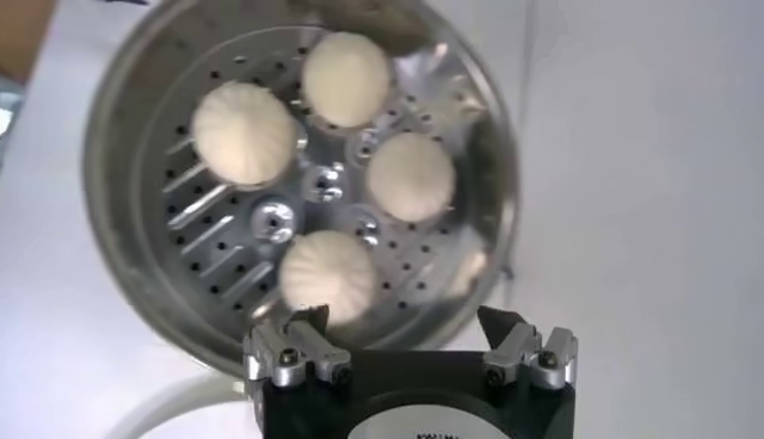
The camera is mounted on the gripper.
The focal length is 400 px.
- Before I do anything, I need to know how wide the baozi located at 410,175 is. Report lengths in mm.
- About 71 millimetres
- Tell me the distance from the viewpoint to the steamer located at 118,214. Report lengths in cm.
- About 24.8 centimetres
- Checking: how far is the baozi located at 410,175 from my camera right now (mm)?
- About 324 millimetres
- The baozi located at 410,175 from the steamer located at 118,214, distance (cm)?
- About 20.6 centimetres
